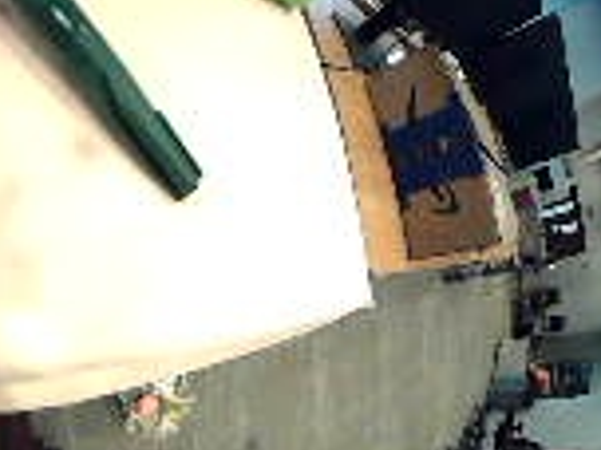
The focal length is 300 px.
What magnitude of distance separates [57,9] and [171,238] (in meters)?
0.192

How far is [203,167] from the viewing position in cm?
25.0

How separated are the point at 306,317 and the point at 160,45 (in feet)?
1.003

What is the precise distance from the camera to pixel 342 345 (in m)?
1.504

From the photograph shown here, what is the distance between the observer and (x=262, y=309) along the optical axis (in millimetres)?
271

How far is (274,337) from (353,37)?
68.0 centimetres

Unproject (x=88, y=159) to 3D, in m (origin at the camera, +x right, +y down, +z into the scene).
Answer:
(-0.144, -0.048, 0.175)

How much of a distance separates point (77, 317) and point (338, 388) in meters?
1.543

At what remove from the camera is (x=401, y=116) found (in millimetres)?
571

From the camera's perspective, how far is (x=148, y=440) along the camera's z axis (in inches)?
31.16

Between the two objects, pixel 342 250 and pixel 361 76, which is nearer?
pixel 342 250

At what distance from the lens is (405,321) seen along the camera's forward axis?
6.480ft

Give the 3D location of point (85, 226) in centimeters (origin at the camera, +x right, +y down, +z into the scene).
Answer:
(-13.9, 0.1, 16.6)

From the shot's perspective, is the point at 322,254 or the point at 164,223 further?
the point at 322,254

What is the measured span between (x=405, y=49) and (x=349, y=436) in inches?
68.93

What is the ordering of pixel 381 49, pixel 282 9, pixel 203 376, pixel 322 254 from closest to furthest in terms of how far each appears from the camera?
1. pixel 322 254
2. pixel 282 9
3. pixel 381 49
4. pixel 203 376

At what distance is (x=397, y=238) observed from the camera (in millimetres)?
552

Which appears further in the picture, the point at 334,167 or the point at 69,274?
the point at 334,167

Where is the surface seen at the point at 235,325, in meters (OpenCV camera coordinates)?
(-0.050, 0.085, 0.247)

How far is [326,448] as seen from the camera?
4.523ft

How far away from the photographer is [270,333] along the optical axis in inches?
10.79

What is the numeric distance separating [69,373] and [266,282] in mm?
181

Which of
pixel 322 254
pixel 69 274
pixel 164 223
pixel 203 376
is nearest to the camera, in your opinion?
pixel 69 274
